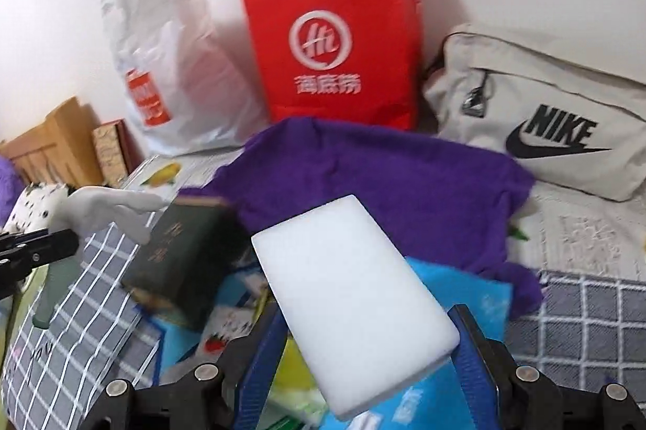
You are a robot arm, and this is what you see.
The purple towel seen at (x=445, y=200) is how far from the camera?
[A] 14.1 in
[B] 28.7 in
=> A
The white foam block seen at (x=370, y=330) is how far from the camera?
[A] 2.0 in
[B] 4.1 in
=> B
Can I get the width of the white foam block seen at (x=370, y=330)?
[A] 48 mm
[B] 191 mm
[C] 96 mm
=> A
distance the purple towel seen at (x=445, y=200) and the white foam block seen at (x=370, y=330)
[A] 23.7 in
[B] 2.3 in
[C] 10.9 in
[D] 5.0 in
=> C
